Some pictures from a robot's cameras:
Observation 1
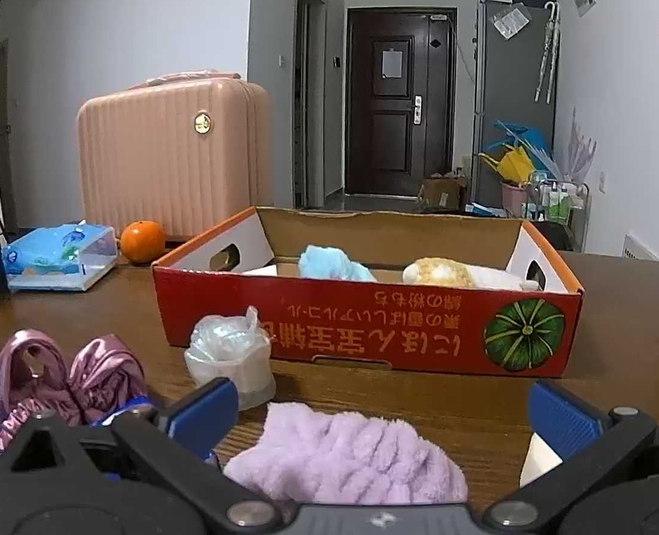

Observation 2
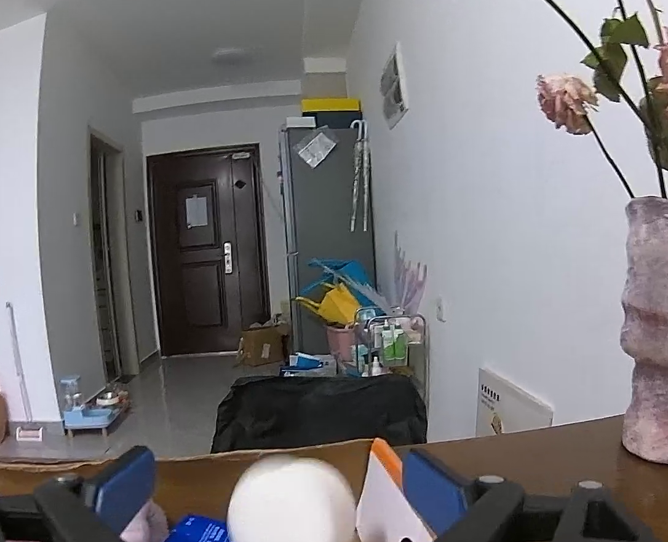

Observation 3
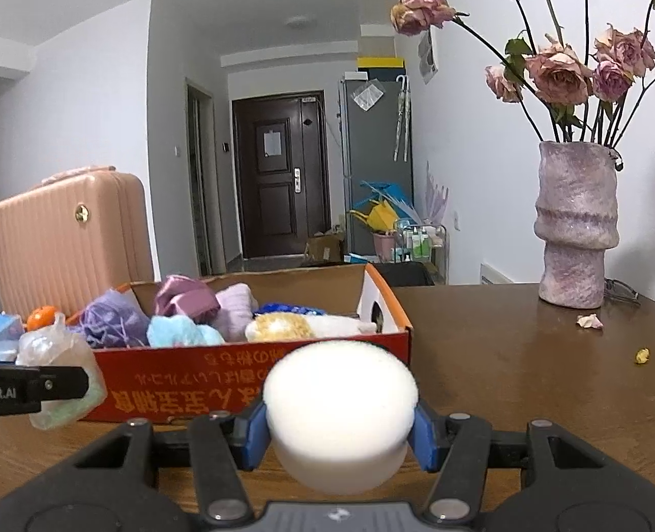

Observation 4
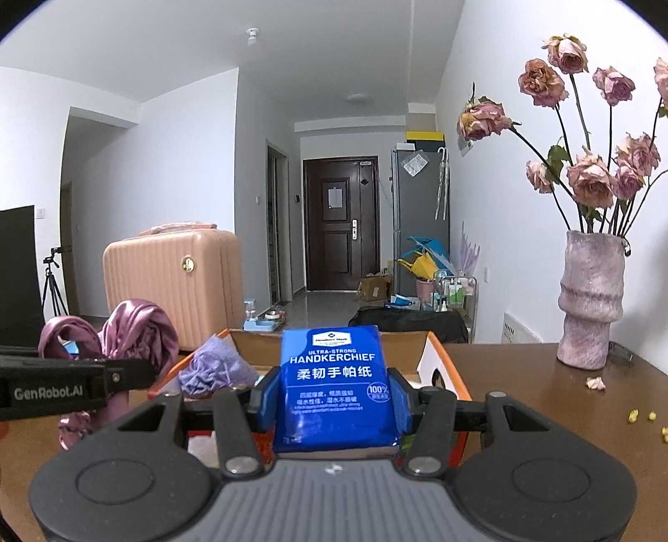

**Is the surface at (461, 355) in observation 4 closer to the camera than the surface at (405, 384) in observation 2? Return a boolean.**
True

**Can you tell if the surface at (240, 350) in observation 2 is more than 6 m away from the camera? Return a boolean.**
False

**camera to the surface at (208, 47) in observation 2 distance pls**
3.325 m.

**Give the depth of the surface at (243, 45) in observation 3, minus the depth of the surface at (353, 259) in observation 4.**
-0.894 m.

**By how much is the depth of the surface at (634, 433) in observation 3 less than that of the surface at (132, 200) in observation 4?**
2.608 m.

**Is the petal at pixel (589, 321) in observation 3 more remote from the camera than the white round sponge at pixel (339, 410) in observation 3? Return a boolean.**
True

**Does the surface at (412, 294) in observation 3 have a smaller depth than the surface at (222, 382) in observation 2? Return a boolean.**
True

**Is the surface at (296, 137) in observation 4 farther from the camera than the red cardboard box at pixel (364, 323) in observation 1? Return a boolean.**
True

